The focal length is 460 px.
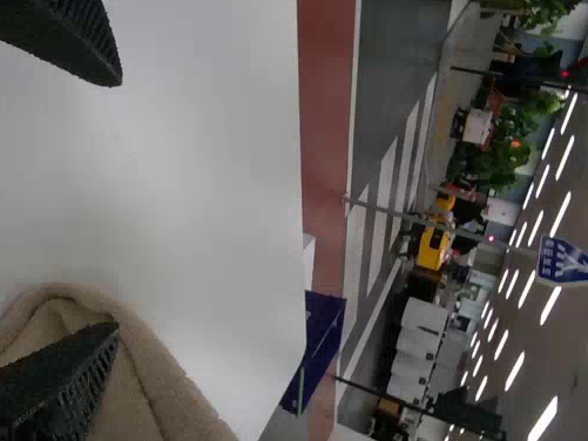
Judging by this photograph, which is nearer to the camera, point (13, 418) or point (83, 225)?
point (13, 418)

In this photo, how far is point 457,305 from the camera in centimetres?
943.1

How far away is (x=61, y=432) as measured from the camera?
0.447 feet

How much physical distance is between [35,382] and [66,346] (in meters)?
0.02

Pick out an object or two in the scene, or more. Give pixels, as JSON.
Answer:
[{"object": "towel", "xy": [160, 407]}]

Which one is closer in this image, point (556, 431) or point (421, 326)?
point (556, 431)

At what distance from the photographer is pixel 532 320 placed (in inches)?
290.11

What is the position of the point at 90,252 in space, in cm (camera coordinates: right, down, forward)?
(-14.9, 2.4, 34.2)

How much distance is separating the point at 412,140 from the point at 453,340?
17.434 ft

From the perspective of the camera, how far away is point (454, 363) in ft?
30.79

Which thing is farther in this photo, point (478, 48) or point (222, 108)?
point (478, 48)

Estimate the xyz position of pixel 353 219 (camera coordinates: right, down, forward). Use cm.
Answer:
(58.0, -0.8, 445.9)

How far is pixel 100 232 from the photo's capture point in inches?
13.57

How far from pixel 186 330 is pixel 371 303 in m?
6.20

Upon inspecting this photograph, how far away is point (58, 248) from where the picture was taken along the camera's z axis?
31.4cm

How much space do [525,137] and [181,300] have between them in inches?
424.62

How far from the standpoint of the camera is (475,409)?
201.90 inches

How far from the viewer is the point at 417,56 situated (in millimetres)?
4833
